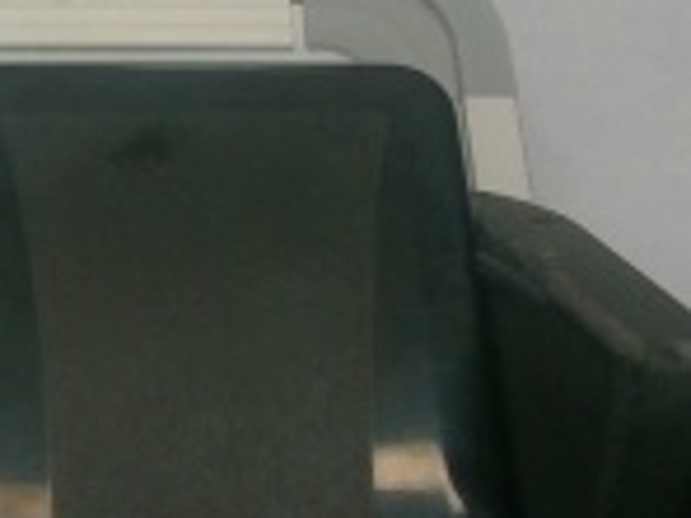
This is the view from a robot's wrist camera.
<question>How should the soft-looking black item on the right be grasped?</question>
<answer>Gently, by its upper edge.</answer>
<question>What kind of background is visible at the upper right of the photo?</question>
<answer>A plain, pale grey surface.</answer>
<question>Depth of the spot at (385, 91) from the viewer (centimeters)? Return JSON.</question>
<answer>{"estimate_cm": 9.6}</answer>
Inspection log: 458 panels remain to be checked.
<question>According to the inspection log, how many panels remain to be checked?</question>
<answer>There are 458 panels remaining to be checked.</answer>
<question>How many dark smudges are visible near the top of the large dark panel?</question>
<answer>There is one dark smudge.</answer>
<question>Are the camera and the spot at (198, 422) less than 3.1 centimeters apart? Return JSON.</question>
<answer>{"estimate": false}</answer>
